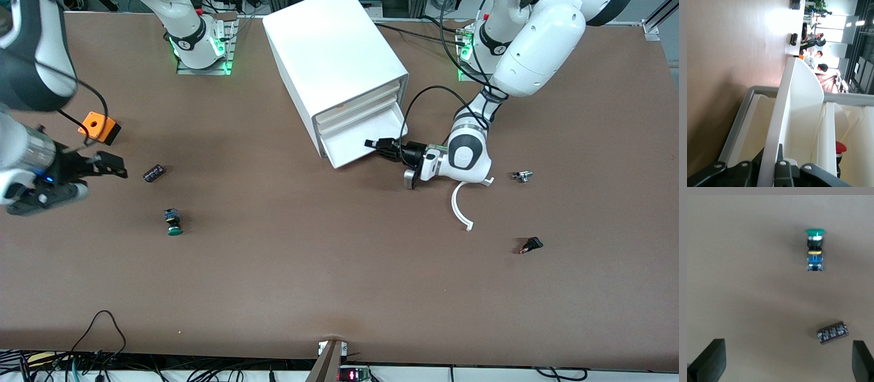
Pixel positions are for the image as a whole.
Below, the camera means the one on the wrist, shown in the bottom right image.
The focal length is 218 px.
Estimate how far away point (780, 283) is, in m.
0.466
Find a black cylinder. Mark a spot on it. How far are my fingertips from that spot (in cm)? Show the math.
Where the fingertips would meet: pixel (791, 345), depth ≈ 16.4 cm
Black cylinder: pixel (832, 332), depth ≈ 45.7 cm
Forward = object depth - fingertip depth = 45.7 - 16.4 = 29.3 cm
Right of the fingertips ≈ 6.7 cm
Down from the fingertips ≈ 7.9 cm
Straight-line distance = √(forward² + right² + down²) = √(29.3² + 6.7² + 7.9²) = 31.1 cm
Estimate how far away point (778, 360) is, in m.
0.512
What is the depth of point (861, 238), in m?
0.428
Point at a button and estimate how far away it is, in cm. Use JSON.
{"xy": [815, 250], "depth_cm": 41.0}
